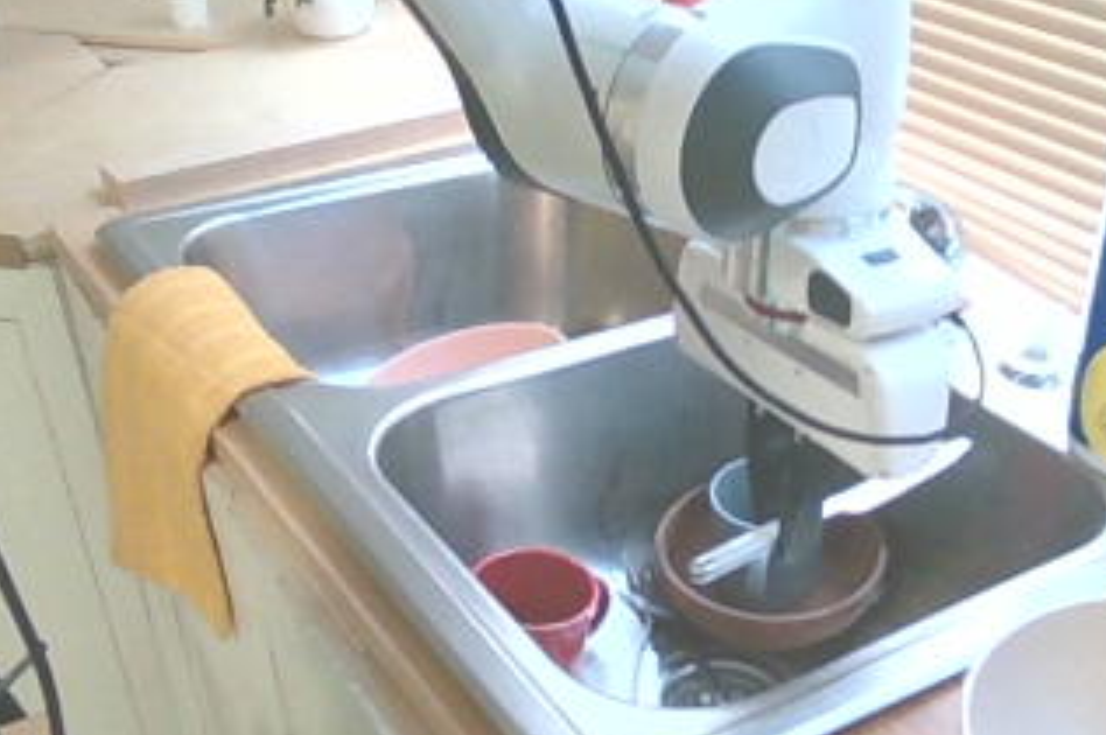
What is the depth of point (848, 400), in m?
0.703
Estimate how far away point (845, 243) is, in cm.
67.9
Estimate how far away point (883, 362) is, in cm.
67.0
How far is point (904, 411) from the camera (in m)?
0.681
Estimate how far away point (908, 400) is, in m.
0.680
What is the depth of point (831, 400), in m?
0.715
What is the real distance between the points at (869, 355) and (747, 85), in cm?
15.2
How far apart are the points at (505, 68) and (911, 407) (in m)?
0.251
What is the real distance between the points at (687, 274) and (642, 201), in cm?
19.3
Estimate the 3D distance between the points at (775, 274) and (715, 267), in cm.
9.0
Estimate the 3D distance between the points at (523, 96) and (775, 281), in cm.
15.3
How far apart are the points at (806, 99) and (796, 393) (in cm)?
19.0
